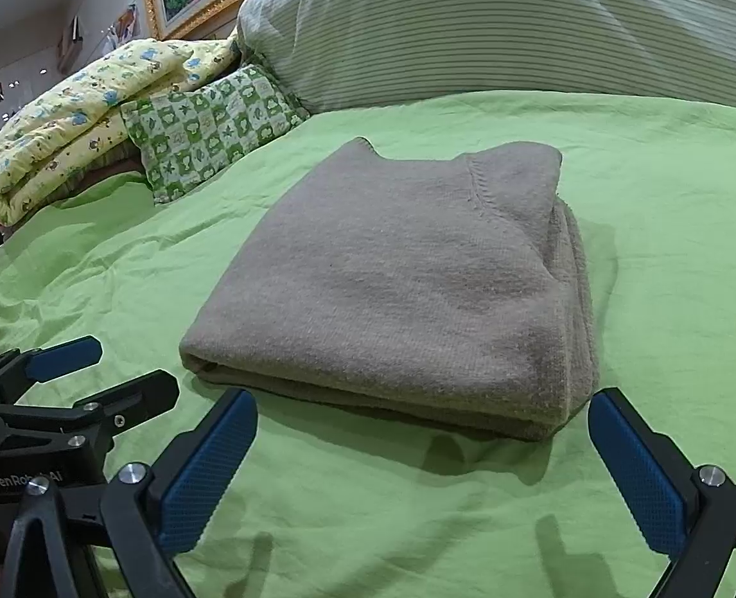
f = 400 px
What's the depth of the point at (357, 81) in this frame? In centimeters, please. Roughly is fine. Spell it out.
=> sixty-five centimetres
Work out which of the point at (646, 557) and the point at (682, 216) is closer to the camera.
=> the point at (646, 557)
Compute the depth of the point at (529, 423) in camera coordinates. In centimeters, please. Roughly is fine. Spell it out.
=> sixteen centimetres
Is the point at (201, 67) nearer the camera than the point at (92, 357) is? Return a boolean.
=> false
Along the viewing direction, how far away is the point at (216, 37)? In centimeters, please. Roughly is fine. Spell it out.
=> one hundred four centimetres
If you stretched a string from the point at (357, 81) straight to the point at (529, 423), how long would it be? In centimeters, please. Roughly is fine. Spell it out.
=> sixty-eight centimetres
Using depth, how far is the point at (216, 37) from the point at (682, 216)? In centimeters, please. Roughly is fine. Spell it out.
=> one hundred thirty-seven centimetres
